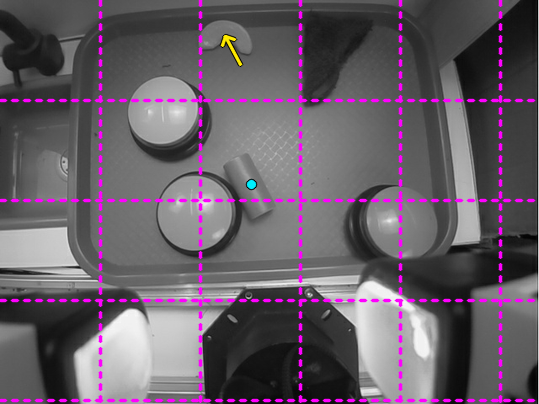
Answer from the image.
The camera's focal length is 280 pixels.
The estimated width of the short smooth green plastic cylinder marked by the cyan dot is 2.8 centimetres.
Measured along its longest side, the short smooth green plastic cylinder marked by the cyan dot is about 6.2 centimetres.
